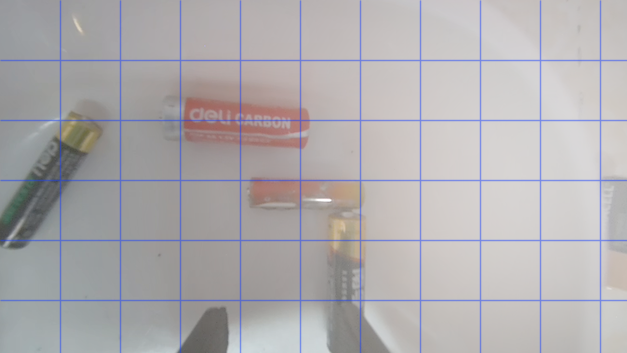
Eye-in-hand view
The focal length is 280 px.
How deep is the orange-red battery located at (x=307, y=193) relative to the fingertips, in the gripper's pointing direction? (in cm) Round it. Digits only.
3

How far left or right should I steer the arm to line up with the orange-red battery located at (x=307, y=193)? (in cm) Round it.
right by 1

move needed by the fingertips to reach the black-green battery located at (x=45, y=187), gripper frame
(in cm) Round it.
left by 7, up by 4, forward by 1

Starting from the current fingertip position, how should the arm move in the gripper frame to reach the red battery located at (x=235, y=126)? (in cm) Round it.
left by 1, up by 6, forward by 3

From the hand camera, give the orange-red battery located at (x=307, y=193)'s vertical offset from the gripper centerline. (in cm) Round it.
up by 3

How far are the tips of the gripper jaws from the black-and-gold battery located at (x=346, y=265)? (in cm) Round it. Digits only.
3

